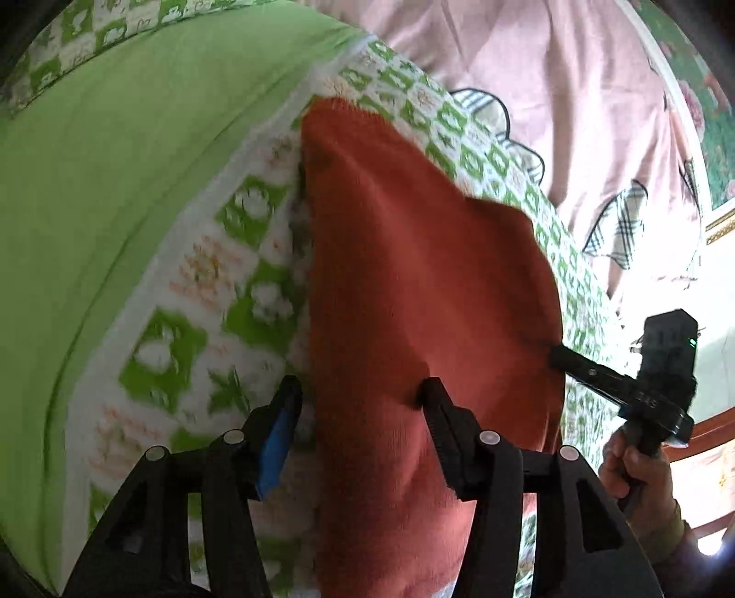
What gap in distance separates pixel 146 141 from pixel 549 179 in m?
0.49

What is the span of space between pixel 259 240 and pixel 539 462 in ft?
0.49

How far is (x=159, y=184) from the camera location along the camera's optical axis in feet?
0.36

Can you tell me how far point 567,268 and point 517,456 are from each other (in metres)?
0.42

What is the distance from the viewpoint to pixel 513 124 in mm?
288

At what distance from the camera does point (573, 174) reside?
0.31 meters

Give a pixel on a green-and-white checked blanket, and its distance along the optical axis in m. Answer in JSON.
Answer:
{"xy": [206, 285], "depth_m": 0.119}

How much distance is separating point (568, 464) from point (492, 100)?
16.05 inches

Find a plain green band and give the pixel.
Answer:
(115,161)

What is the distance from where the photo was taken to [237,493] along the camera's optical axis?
0.05 meters

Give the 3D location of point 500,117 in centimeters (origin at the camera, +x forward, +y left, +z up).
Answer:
(29.1, -18.6, 26.0)

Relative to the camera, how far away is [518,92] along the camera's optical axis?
24.7 centimetres

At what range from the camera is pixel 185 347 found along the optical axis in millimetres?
107

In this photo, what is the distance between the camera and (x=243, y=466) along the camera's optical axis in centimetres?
6.4

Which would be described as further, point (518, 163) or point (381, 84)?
point (518, 163)

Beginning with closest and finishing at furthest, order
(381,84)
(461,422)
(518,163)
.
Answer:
(461,422)
(381,84)
(518,163)

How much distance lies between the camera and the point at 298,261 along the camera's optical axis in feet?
0.46

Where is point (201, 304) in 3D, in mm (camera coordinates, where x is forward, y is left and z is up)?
(116, 74, 2)

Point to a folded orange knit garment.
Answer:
(413,275)

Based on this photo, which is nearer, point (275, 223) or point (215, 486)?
point (215, 486)
